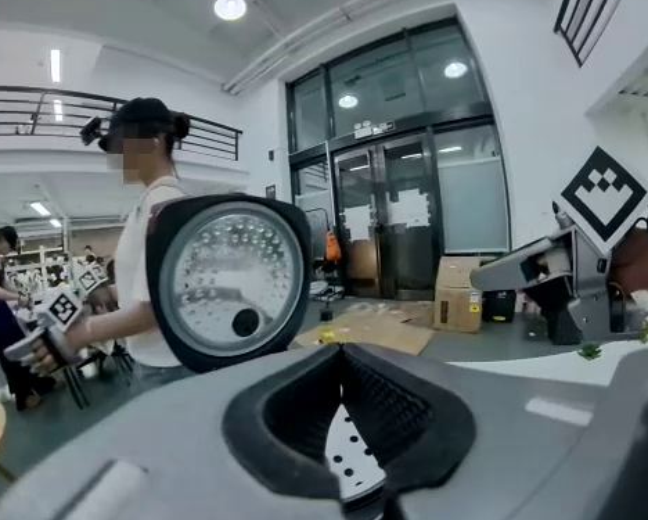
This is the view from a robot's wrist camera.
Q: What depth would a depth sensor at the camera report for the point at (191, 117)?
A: Roughly 10.3 ft from the viewpoint.
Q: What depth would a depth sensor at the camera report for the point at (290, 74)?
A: Roughly 10.8 ft from the viewpoint.
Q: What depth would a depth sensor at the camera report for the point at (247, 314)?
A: Roughly 1.0 ft from the viewpoint.
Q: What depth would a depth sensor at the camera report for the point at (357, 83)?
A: Roughly 9.4 ft from the viewpoint.
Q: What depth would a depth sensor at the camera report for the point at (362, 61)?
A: Roughly 9.0 ft from the viewpoint.
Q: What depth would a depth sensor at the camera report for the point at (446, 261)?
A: Roughly 7.7 ft from the viewpoint.
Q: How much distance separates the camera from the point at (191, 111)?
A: Roughly 10.3 ft.
